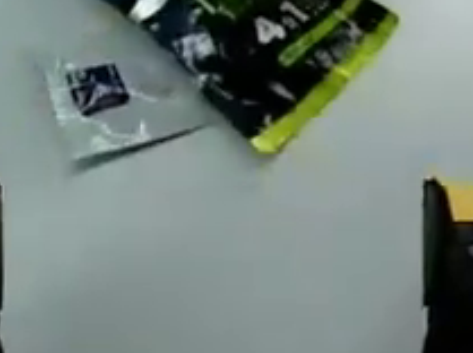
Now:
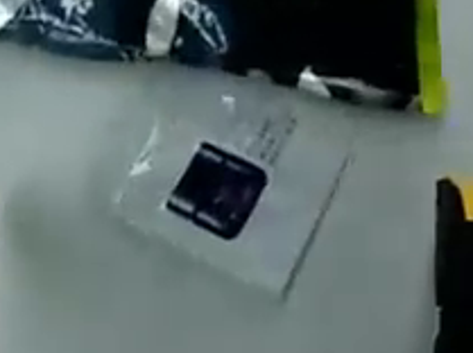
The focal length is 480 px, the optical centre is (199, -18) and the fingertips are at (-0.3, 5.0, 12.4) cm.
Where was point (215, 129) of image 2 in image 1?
[129, 66]
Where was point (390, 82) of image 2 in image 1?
[250, 116]
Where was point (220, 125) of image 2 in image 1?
[134, 68]
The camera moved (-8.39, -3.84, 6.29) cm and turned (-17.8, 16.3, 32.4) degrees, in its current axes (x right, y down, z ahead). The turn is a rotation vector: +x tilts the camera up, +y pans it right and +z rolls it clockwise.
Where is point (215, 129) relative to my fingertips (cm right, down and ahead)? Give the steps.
Same point in image 1: (129, 66)
Lens distortion: small
Without the rotation = (129, 66) rotated by (17.8, -16.3, -32.4) degrees = (8, -11)
Parallax in x = 8 - 215 = -207 px
Pixels from centre = 8 - 199 = -191 px
Depth = (focal length × move right - pixels from centre × move ahead) / parallax = (480 × (-8.39) - (-191) × 6.29) / (-207) = (-4027.2 - (-1201.39)) / (-207) = -2825.81 / (-207) = 13.7 cm
Right of the camera = (x - centre x) × depth / focal length = (215 - 199) × 13.7 / 480 = 0.5 cm
Down from the camera = (y - centre y) × depth / focal length = (129 - (-18)) × 13.7 / 480 = 4.2 cm
Offset = (right, down, depth) - fingertips = (0.5, 4.2, 13.7) - (-0.3, 5.0, 12.4) = (0.8, -0.8, 1.3) cm
Between the fingers? maybe
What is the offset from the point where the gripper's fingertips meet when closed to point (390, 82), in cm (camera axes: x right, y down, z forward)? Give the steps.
Same point in image 1: (250, 116)
Lens distortion: large, but it has little effect on this depth
Without the rotation = (250, 116) rotated by (17.8, -16.3, -32.4) degrees = (140, -39)
Parallax in x = 140 - 390 = -250 px
Pixels from centre = 140 - 199 = -59 px
Depth = (focal length × move right - pixels from centre × move ahead) / parallax = (480 × (-8.39) - (-59) × 6.29) / (-250) = (-4027.2 - (-371.11)) / (-250) = -3656.09 / (-250) = 14.6 cm
Right of the camera ≈ 6.3 cm
Down from the camera ≈ 3.3 cm
Offset = (right, down, depth) - fingertips = (6.3, 3.3, 14.6) - (-0.3, 5.0, 12.4) = (6.6, -1.7, 2.2) cm
Between the fingers? no
